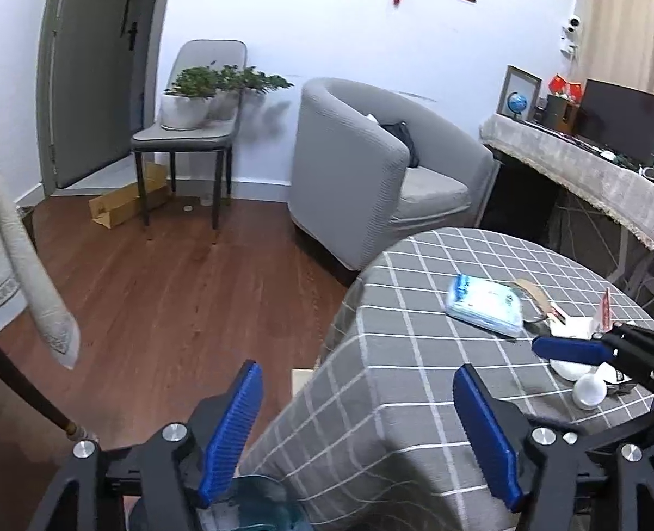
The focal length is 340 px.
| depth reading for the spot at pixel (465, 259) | 0.38 m |
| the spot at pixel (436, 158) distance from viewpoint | 1.36 m |
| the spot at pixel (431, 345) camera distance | 0.25 m |
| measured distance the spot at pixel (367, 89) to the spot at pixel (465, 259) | 1.24 m |
